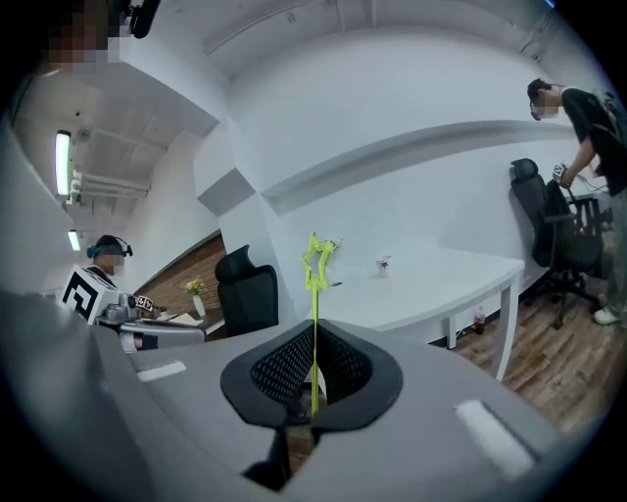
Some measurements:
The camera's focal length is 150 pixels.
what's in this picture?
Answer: a fisheye view of a white-walled office with desks, black chairs, a couple of people and a gripper in the foreground.
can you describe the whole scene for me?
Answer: it's a bright office room with white walls and a wood-look floor, seen through a wide fisheye lens. a yellow-green star on a thin stick stands up in front of the camera, with a white table behind it. one person in a cap is standing by a black office chair on the right, and another person wearing headgear is on the left near some flowers.
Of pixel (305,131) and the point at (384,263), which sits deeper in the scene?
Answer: Pixel (305,131)
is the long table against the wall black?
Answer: no, the table against the wall is white.
